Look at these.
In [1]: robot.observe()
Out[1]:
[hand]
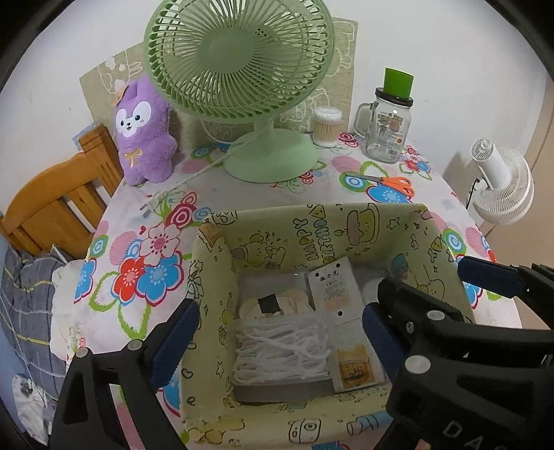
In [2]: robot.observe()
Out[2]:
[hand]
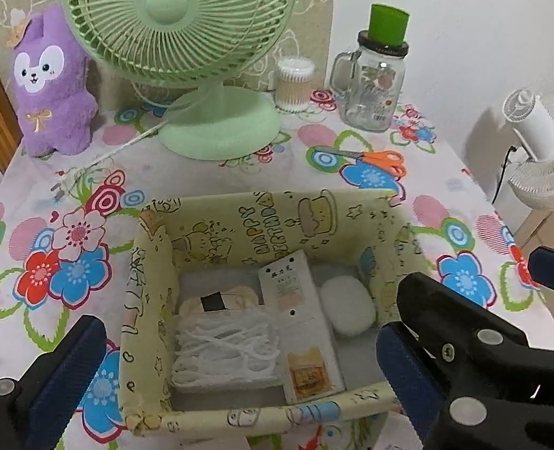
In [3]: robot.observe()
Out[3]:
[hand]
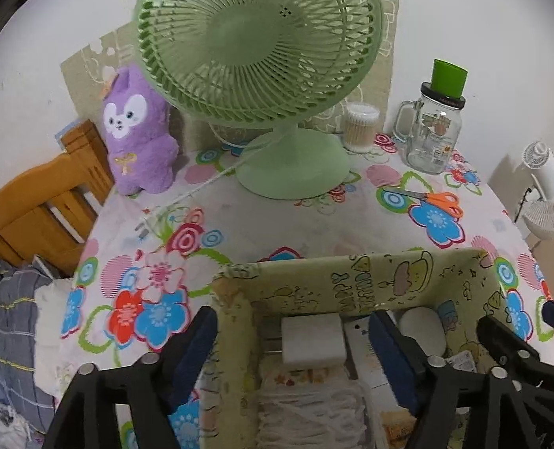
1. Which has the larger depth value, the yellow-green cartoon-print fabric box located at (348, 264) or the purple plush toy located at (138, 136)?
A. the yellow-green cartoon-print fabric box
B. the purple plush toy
B. the purple plush toy
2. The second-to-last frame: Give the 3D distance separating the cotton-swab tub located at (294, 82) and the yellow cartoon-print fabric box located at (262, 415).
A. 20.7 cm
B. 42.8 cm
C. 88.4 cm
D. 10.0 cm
B. 42.8 cm
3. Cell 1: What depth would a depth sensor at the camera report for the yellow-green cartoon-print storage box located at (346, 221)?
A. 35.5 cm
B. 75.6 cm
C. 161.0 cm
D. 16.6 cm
D. 16.6 cm
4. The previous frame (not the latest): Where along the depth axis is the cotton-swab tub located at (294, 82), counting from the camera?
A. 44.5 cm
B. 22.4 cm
A. 44.5 cm
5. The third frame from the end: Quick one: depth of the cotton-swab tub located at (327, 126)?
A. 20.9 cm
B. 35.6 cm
B. 35.6 cm
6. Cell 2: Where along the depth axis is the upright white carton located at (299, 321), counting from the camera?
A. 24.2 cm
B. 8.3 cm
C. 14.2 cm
A. 24.2 cm
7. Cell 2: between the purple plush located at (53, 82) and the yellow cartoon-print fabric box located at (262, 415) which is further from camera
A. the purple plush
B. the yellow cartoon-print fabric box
A. the purple plush
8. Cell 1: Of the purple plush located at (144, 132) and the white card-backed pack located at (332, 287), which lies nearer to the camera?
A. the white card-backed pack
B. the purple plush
A. the white card-backed pack
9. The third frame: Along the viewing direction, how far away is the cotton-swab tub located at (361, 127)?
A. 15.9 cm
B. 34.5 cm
B. 34.5 cm
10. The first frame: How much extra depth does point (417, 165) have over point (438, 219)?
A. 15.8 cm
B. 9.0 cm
B. 9.0 cm
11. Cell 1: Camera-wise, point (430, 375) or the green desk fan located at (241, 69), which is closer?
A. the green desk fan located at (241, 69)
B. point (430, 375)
B. point (430, 375)
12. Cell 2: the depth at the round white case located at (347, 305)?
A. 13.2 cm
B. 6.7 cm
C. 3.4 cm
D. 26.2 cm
D. 26.2 cm
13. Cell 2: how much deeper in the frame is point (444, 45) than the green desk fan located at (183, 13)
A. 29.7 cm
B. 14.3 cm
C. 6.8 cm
A. 29.7 cm
